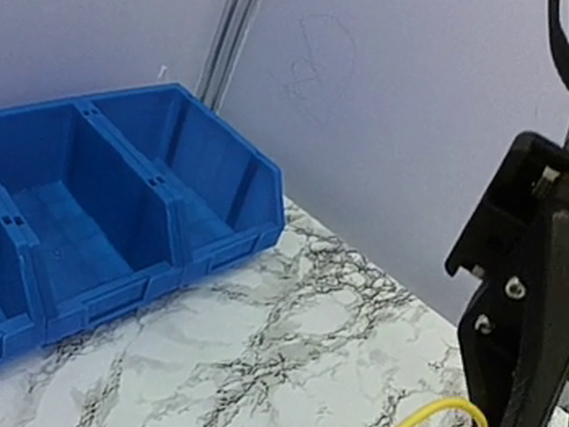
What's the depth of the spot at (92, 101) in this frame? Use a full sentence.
In camera coordinates, the spot at (92, 101) has a depth of 0.601 metres.
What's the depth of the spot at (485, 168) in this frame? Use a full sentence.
From the viewpoint of this photo, the spot at (485, 168) is 0.662 metres away.
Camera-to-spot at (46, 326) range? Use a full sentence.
The camera is separated from the spot at (46, 326) by 0.426 metres.
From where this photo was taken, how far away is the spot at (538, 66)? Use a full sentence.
By my estimate, the spot at (538, 66) is 0.583 metres from the camera.
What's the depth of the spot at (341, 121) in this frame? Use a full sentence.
The distance from the camera to the spot at (341, 121) is 0.766 metres.
